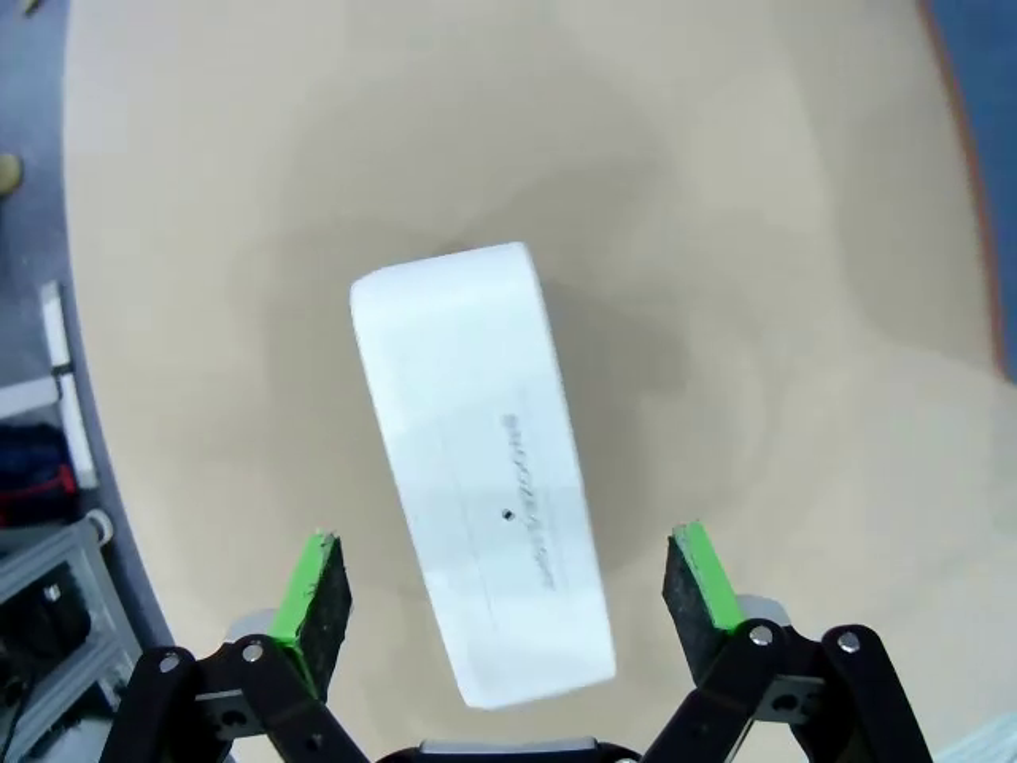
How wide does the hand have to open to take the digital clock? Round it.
Approx. 5 cm.
